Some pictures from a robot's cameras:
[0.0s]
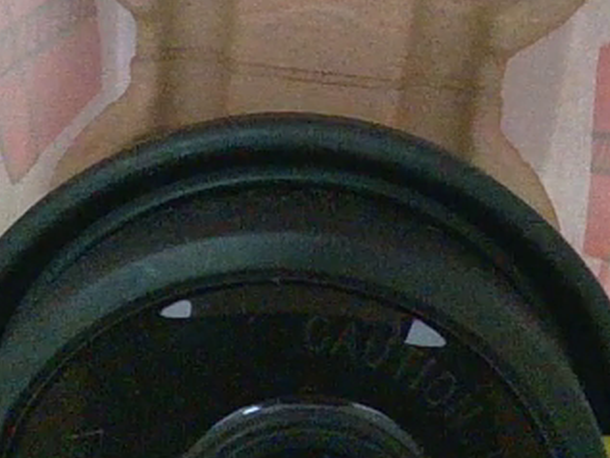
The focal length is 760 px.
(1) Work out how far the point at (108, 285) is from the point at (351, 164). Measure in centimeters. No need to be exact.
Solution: approximately 3 cm
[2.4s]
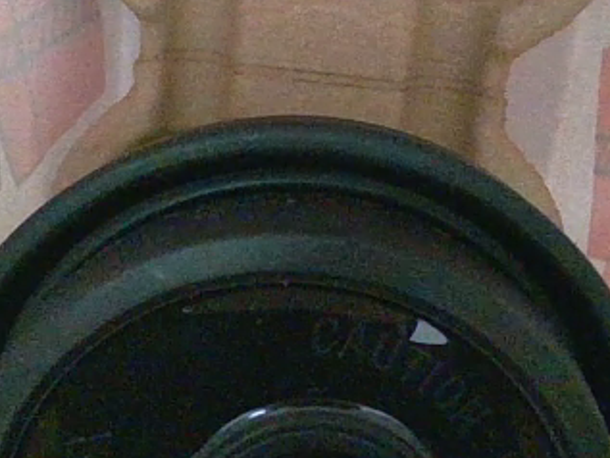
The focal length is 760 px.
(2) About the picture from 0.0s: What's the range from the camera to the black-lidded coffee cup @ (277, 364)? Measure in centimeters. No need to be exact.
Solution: approximately 8 cm
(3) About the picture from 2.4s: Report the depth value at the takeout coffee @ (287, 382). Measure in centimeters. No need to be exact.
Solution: approximately 8 cm
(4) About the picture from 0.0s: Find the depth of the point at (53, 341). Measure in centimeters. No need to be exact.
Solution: approximately 7 cm
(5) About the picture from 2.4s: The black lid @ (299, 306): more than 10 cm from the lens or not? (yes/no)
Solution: no
